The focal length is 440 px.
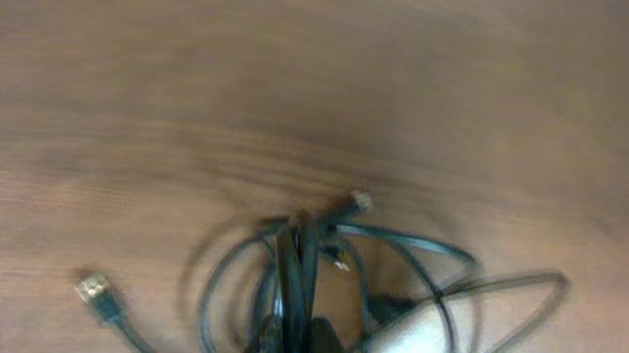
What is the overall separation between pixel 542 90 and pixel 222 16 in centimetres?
31.6

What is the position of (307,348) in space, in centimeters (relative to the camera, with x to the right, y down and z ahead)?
(-0.1, 3.3, 8.2)

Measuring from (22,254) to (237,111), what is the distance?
0.529ft

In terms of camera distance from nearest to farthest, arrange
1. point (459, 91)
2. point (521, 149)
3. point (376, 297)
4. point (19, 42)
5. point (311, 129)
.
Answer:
point (19, 42) → point (311, 129) → point (376, 297) → point (459, 91) → point (521, 149)

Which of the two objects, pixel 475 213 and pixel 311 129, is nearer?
pixel 311 129

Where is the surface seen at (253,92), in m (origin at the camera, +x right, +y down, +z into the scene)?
(-0.044, -0.060, 0.312)

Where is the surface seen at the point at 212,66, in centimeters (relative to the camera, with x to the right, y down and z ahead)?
(-7.1, -7.6, 30.0)

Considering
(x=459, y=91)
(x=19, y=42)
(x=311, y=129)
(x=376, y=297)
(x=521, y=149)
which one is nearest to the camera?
(x=19, y=42)

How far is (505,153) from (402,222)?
13.1 centimetres

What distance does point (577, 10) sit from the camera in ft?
1.484

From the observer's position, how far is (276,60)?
320mm

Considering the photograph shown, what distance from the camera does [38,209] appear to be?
0.257m

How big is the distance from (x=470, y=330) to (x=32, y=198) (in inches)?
14.29

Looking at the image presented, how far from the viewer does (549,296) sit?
1.428ft

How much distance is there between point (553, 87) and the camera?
437mm

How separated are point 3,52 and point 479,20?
0.370 metres

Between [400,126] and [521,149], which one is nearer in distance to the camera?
[400,126]

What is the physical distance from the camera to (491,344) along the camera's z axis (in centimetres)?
40.4

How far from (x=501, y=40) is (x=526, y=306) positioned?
0.256 m

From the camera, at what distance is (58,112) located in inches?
10.31

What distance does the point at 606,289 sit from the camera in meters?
0.472

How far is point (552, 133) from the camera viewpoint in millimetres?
436
